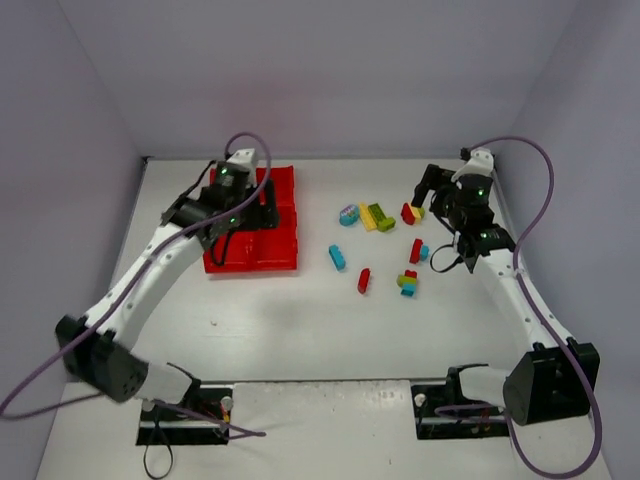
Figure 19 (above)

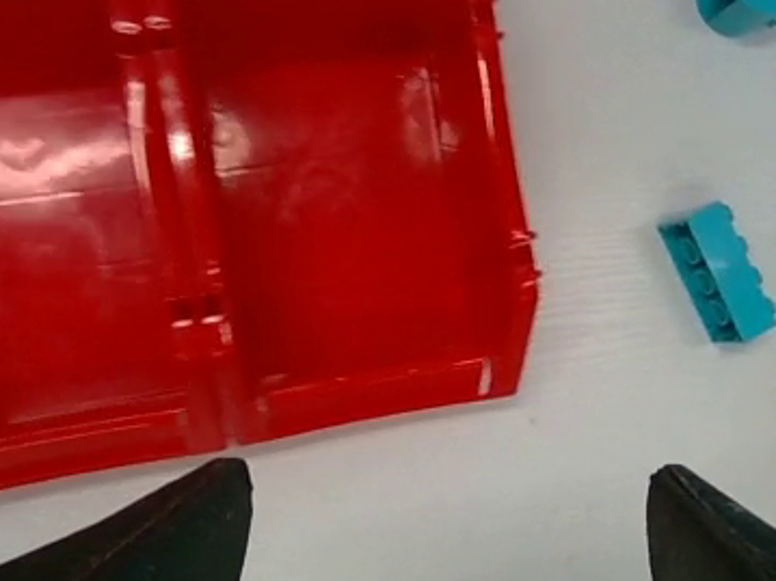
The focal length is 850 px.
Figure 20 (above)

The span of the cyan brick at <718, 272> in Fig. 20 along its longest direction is 63 millimetres.
